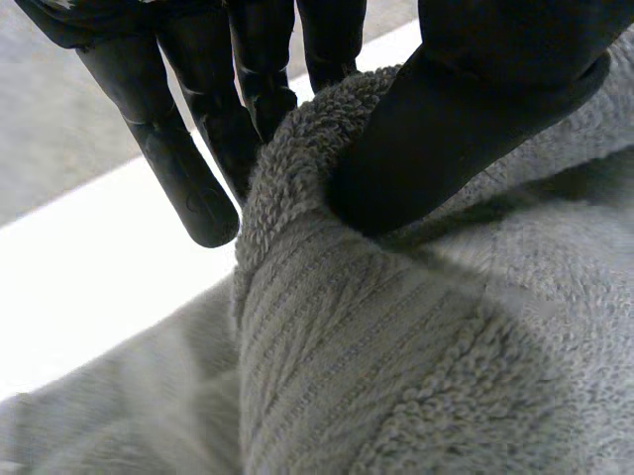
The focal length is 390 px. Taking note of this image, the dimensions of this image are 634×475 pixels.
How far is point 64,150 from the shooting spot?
564 mm

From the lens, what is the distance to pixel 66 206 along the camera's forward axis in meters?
0.541

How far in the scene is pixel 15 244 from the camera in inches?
19.02

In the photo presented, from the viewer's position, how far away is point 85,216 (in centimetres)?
49.4

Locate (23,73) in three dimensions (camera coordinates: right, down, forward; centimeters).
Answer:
(-39.1, -22.2, 51.2)

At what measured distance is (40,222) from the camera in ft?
1.714

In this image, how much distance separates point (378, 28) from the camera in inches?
28.74

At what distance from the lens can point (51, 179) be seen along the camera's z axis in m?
0.569

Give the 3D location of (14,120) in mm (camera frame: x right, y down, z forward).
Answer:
(-414, -165, 525)

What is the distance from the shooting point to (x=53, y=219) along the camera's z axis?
51.6 cm

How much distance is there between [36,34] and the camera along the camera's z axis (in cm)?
50.5
